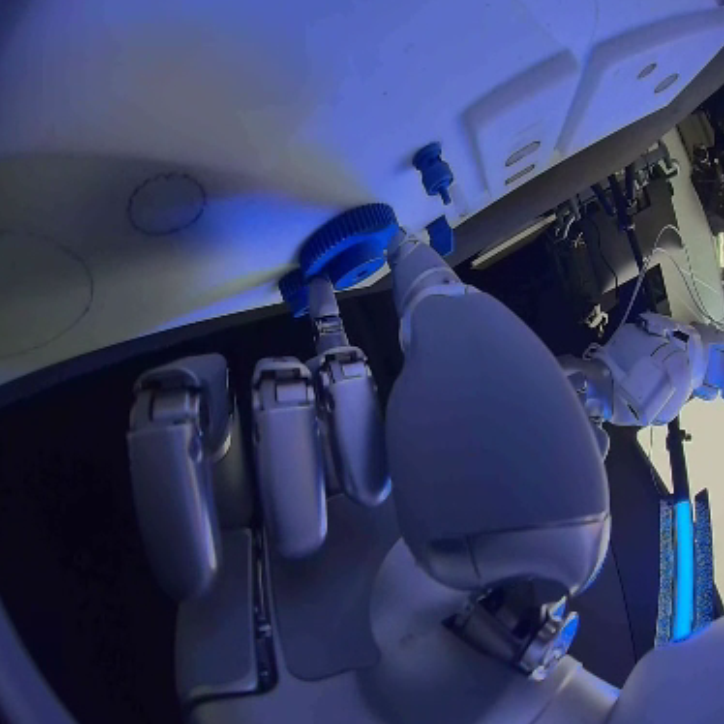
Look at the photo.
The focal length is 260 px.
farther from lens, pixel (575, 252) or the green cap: no green cap in this image
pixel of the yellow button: not in frame
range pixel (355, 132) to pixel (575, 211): 1368 millimetres
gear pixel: (349, 242)
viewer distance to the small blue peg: 95 millimetres
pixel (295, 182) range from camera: 83 millimetres
